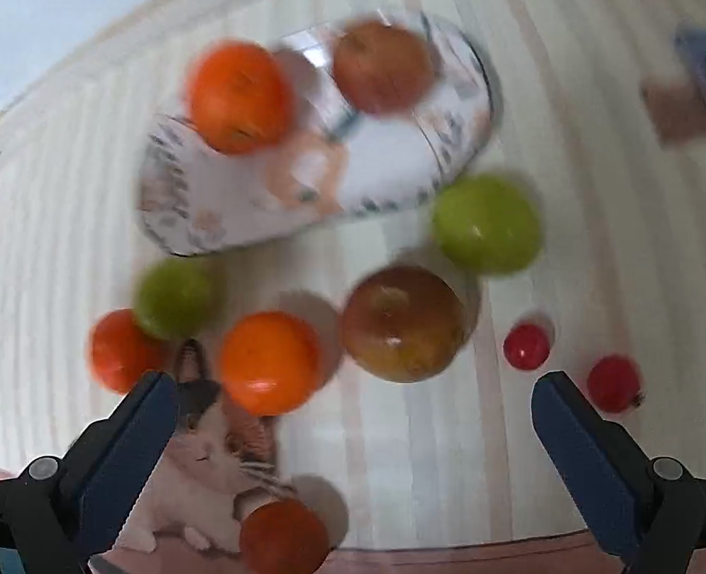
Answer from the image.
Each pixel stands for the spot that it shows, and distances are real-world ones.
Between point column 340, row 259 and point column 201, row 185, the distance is 13.1 centimetres.
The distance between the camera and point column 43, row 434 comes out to 35.7 centimetres.
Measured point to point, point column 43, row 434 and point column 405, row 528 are 37.1 centimetres apart.
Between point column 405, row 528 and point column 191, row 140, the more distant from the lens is point column 191, row 140.
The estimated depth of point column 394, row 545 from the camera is 24.0 centimetres.
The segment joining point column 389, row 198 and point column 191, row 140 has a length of 18.4 centimetres.
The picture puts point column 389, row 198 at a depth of 25.9 centimetres.
